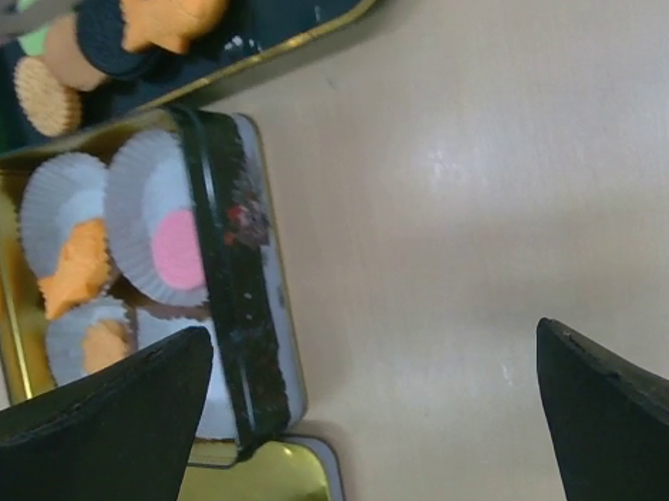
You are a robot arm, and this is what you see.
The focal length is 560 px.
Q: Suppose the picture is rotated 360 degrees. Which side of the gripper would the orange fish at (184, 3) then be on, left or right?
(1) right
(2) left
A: 2
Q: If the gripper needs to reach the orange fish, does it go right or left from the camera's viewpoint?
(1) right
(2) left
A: 2
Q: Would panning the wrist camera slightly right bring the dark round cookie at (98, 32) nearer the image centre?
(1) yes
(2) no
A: 2
